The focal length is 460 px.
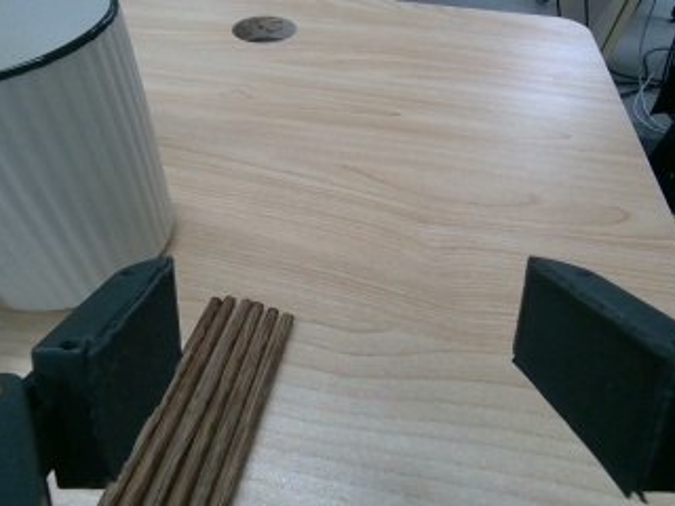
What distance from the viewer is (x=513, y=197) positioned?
233mm

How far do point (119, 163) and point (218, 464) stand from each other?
3.95 inches

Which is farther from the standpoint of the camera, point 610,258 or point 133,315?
point 610,258

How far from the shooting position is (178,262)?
0.192m

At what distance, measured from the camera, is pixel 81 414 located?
6.3 centimetres

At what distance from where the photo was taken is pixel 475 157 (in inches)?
9.99

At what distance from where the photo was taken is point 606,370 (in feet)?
0.249

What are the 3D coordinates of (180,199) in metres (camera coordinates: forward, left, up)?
(0.218, 0.077, 0.026)

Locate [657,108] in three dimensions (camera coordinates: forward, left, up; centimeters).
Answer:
(115.7, -77.1, 35.0)

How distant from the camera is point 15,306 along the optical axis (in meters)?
0.162

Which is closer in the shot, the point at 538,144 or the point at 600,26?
the point at 538,144

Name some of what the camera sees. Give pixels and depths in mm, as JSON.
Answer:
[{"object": "ribbed white mug", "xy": [9, 159], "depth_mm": 117}]

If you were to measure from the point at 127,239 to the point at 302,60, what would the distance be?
210 mm

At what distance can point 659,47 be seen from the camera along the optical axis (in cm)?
146.0

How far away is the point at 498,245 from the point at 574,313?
13.3 centimetres

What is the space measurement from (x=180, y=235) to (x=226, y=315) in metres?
0.052

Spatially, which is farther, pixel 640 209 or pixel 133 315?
pixel 640 209

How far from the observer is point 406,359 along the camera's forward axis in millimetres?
170
